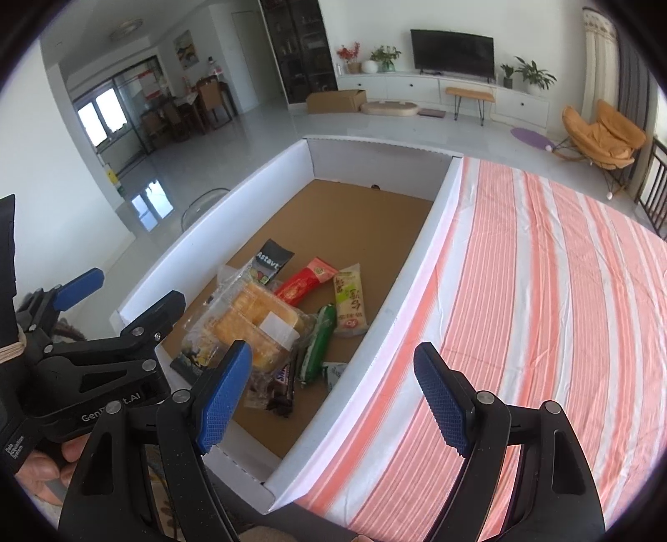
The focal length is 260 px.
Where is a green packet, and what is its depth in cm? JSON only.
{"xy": [321, 342], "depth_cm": 26.1}
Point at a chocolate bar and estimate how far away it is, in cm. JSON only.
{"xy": [284, 380], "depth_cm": 24.6}
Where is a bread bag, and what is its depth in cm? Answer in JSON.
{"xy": [254, 321], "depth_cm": 23.1}
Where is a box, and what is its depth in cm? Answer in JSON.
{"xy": [417, 267], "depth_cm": 20.5}
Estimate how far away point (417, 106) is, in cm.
207.2
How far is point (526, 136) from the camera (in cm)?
160.4
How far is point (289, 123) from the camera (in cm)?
249.8
